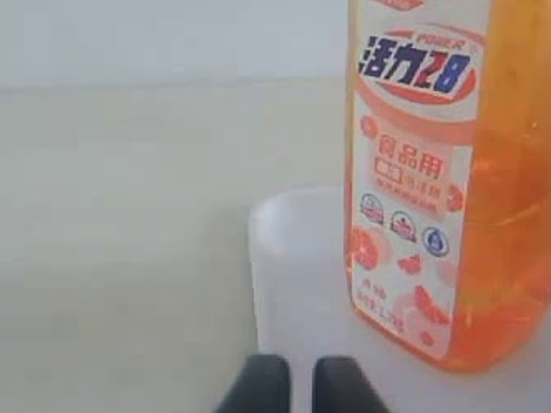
(1) Taking depth into account, what's the distance between the surface at (67,267) and the orange soap bottle @ (475,130)?
A: 16 centimetres B: 26 centimetres C: 43 centimetres
Solution: B
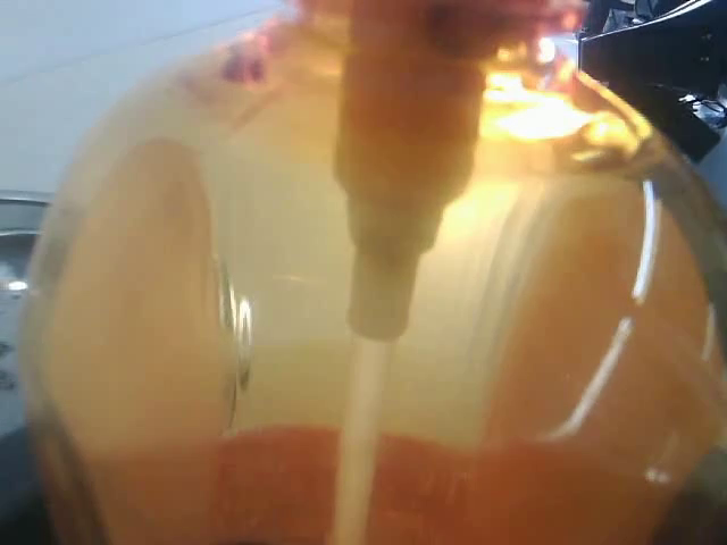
(2) Taking depth into account, what's the distance between the surface at (41,144) and the surface at (715,86)?
A: 25 centimetres B: 49 centimetres
Solution: B
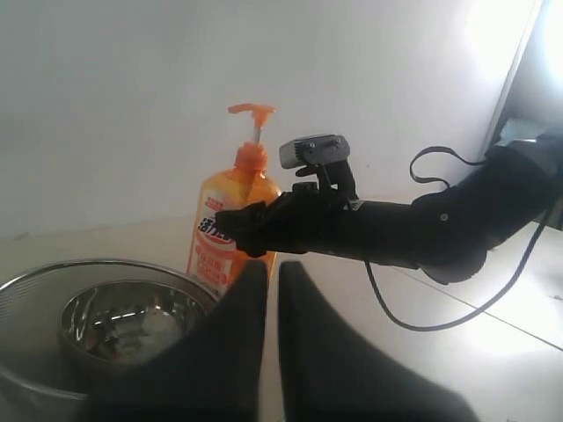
(3) Taking depth into account, what's the distance between the surface at (481,173) and the surface at (536,145)?
A: 1 centimetre B: 2 centimetres C: 3 centimetres D: 4 centimetres
Solution: D
